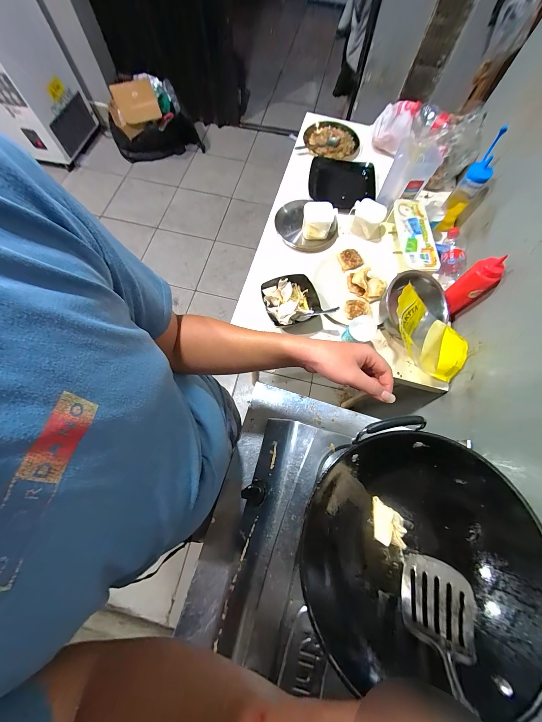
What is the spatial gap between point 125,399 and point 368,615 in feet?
1.41

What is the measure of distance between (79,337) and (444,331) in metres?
0.73

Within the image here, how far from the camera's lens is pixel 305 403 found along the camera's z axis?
60.1 cm

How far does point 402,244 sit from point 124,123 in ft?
6.63

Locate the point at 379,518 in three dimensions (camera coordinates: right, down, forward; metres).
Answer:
(0.167, 0.243, 0.389)

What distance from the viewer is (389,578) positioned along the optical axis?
366 mm

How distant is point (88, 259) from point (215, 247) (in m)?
1.63

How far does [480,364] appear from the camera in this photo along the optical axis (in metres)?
0.57

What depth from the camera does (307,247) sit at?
0.79 meters

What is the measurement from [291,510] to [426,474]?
219mm

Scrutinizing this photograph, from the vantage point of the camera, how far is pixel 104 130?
182.6 cm

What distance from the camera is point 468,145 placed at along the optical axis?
78.3cm

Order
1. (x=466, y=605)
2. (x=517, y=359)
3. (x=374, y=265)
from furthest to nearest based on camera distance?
(x=374, y=265)
(x=517, y=359)
(x=466, y=605)

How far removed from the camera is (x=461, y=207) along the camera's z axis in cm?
77.8

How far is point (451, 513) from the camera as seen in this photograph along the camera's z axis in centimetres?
37.8

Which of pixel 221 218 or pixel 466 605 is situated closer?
pixel 466 605

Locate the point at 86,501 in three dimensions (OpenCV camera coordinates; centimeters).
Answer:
(-13.1, 10.0, 17.9)

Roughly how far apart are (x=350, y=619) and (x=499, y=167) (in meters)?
1.07

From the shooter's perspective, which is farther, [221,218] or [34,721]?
[221,218]

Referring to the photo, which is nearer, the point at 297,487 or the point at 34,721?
the point at 34,721

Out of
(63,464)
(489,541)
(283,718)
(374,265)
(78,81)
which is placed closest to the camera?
(63,464)

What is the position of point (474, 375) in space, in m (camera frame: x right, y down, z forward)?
(0.465, 0.034, 0.578)

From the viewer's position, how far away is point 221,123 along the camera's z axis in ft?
6.77
